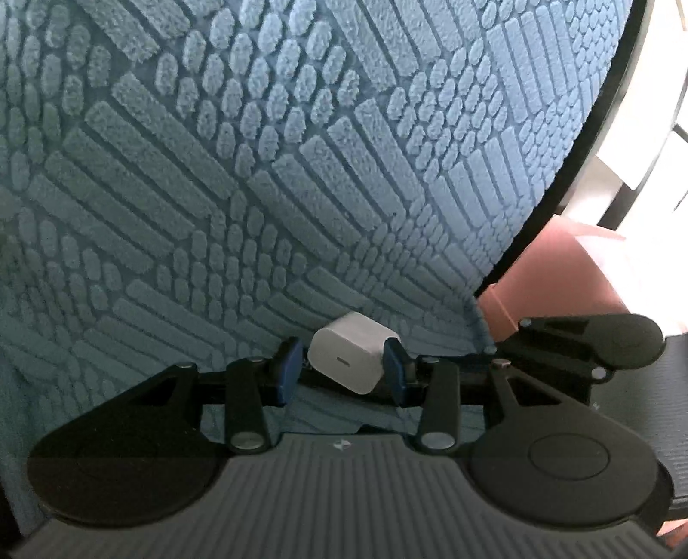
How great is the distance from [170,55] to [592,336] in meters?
0.217

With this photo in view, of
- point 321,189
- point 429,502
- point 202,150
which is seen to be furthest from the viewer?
point 321,189

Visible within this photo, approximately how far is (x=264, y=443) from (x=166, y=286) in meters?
0.088

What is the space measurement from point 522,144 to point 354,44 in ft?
0.392

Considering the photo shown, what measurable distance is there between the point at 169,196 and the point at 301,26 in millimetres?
74

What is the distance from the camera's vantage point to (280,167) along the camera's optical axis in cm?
11.7

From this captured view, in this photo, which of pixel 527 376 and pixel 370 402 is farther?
pixel 370 402

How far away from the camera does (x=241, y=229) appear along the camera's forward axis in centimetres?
12.6

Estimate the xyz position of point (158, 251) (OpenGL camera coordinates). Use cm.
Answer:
(-7.1, 0.8, -11.0)

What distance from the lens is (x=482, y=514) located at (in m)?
0.038

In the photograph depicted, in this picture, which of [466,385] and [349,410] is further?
[349,410]

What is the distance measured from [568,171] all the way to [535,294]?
107 mm

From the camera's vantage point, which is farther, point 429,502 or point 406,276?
point 406,276

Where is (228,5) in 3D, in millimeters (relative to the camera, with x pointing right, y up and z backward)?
(-35, 81, -69)

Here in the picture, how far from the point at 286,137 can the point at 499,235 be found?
6.63 inches

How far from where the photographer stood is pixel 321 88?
0.335ft

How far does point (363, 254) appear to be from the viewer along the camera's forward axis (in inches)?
6.68

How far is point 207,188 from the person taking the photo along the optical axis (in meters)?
0.108

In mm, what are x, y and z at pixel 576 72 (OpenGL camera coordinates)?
(141, 120, -128)

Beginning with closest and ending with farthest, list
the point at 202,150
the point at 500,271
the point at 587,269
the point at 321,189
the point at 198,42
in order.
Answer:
the point at 198,42, the point at 202,150, the point at 321,189, the point at 587,269, the point at 500,271

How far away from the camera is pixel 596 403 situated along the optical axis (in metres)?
0.097

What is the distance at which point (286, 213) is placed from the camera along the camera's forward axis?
0.132m

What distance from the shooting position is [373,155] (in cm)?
13.1
